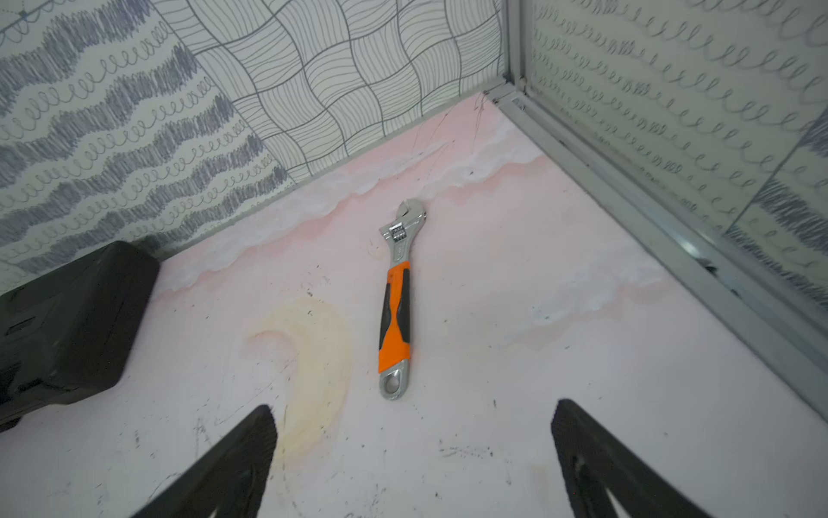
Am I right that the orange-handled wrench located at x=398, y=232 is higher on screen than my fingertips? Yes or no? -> Yes.
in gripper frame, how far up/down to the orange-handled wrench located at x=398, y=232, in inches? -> Down: 1.5 in.
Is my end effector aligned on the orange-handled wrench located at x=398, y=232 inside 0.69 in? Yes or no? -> No.
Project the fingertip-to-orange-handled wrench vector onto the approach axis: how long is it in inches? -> Approx. 9.4 in.
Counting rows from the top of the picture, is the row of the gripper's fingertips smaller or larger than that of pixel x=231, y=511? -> Smaller.
